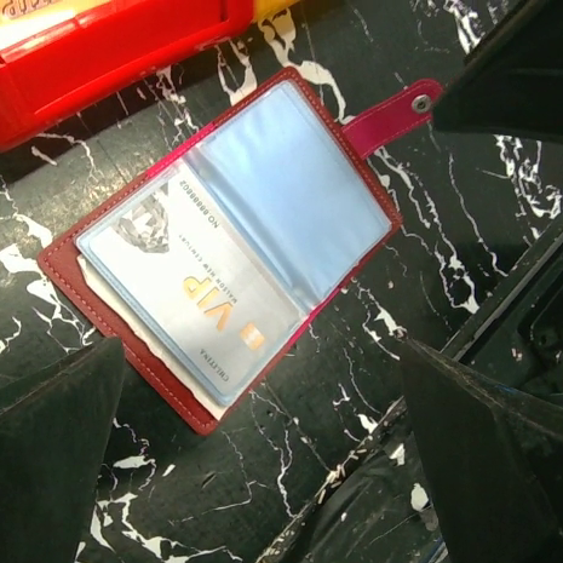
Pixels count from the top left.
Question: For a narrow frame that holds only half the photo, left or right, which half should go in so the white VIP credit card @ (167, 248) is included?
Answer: left

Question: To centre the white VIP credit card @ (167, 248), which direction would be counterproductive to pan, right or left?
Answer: right

